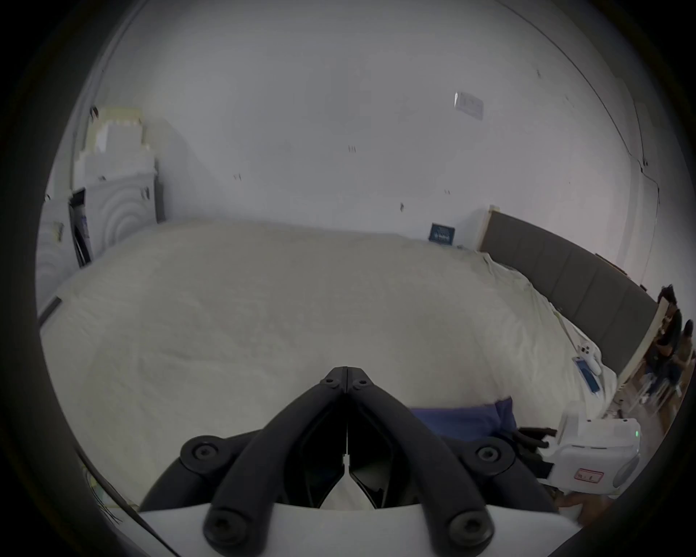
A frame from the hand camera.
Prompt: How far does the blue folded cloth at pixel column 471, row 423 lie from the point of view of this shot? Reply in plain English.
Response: The blue folded cloth at pixel column 471, row 423 is at a depth of 20.3 cm.

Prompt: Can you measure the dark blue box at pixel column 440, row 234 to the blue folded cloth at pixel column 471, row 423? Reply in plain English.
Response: In the real scene, the dark blue box at pixel column 440, row 234 and the blue folded cloth at pixel column 471, row 423 are separated by 121.4 cm, point to point.

